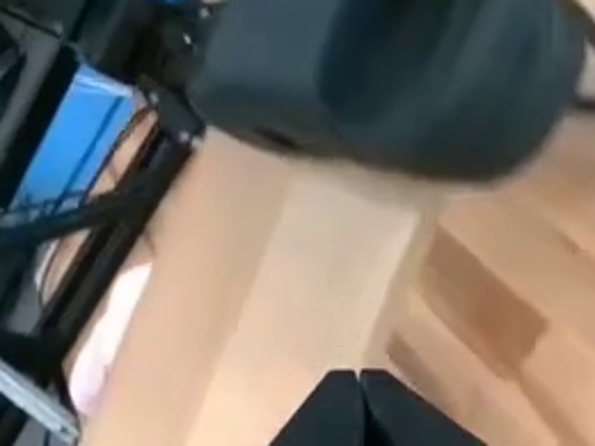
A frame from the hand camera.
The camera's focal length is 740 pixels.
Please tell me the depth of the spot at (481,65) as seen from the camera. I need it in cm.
Around 21.7 centimeters.

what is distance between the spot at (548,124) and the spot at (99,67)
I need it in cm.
Approximately 51.7 centimeters.

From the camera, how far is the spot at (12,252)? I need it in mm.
Approximately 743 millimeters.

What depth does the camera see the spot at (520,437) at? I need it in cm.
The camera is 40.0 centimeters from the spot at (520,437).

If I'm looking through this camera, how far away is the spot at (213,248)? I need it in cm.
Approximately 40.4 centimeters.

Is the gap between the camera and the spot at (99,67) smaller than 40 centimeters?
No.

